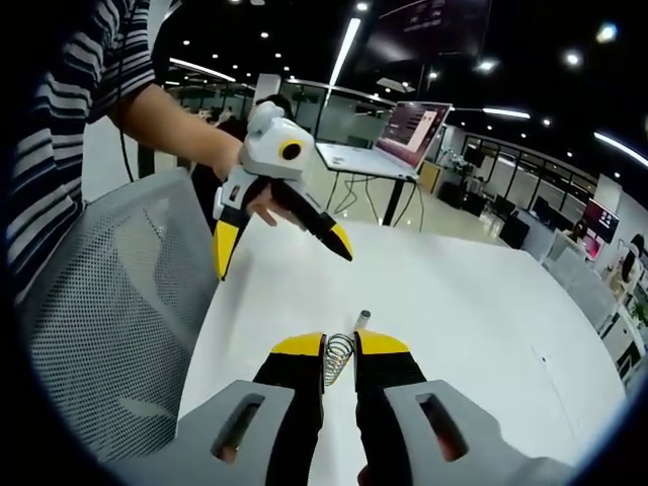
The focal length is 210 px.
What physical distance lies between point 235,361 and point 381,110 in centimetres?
623.3

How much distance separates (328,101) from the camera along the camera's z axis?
16.422 feet

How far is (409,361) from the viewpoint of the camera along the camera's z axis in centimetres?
7.2

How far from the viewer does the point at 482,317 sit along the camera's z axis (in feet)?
1.06

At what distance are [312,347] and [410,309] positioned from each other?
0.28m

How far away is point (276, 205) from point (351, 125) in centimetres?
579.4

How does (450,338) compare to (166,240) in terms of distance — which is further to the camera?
(450,338)

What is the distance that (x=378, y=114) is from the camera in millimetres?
5015

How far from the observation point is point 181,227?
0.24m

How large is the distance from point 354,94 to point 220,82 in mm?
3907

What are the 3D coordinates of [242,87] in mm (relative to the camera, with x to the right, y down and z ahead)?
(-2540, -4333, 4584)

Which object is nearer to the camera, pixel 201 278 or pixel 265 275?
pixel 201 278

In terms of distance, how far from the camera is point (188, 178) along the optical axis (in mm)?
251

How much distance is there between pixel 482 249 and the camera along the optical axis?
624mm

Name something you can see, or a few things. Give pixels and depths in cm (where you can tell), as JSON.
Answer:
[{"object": "grey mesh chair", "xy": [102, 335]}, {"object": "laptop", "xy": [405, 137], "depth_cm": 62.0}, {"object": "spring", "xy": [339, 358]}, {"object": "pin", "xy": [363, 320], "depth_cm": 22.2}]

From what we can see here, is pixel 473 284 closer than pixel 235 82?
Yes

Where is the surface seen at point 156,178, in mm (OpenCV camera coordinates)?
(-217, -76, 192)

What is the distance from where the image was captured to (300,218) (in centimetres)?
27.2
